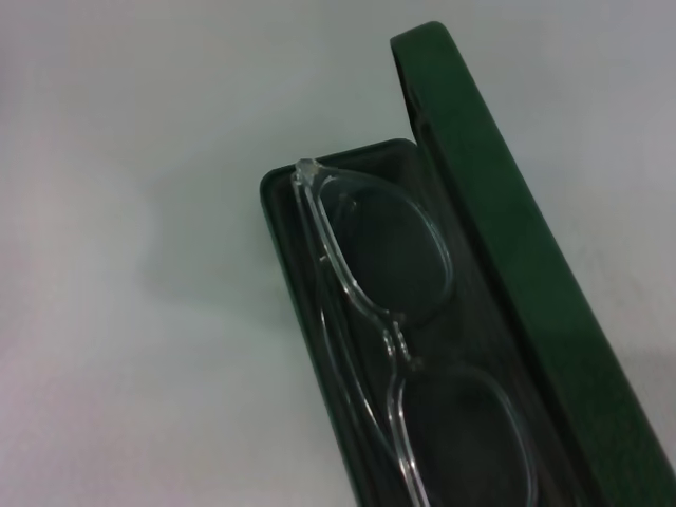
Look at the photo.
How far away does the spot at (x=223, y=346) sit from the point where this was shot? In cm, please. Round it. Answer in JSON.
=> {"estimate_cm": 24}
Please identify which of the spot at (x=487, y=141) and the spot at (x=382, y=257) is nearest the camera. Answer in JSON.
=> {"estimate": "spot at (x=487, y=141)"}
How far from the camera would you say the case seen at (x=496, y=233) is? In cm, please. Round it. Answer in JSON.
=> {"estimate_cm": 17}
